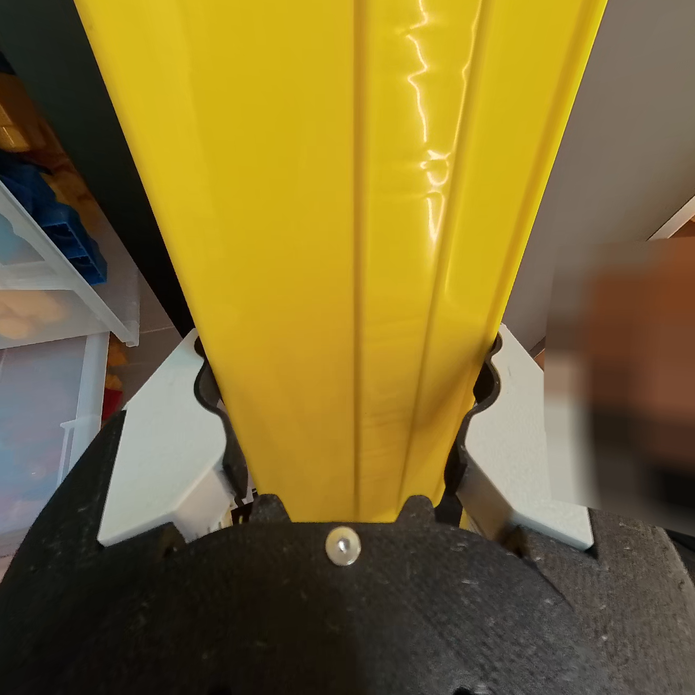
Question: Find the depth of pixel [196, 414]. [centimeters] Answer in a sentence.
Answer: In this image, the depth of pixel [196, 414] is roughly 8.0 centimeters.

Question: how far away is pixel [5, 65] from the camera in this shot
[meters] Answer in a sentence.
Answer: From the lens, pixel [5, 65] is about 0.274 meters away.

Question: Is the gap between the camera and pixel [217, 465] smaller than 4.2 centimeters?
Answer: No.

